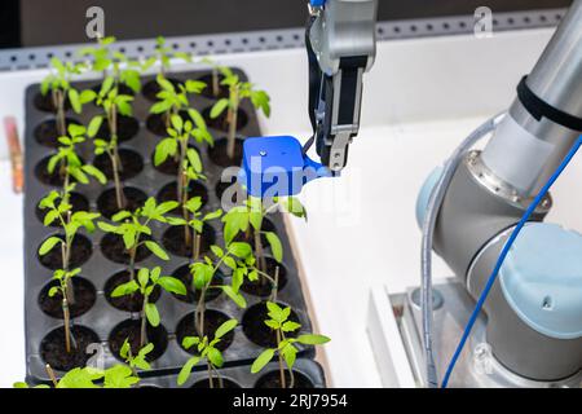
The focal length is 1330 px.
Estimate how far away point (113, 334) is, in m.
1.593
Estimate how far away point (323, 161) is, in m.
1.244
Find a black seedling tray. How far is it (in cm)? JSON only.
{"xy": [107, 267], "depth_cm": 165.4}
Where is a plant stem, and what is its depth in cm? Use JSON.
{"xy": [115, 157], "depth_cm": 177.5}
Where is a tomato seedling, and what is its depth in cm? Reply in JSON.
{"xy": [236, 102], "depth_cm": 177.7}
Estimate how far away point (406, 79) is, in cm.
198.2
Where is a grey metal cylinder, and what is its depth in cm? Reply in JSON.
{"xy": [474, 217], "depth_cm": 156.6}
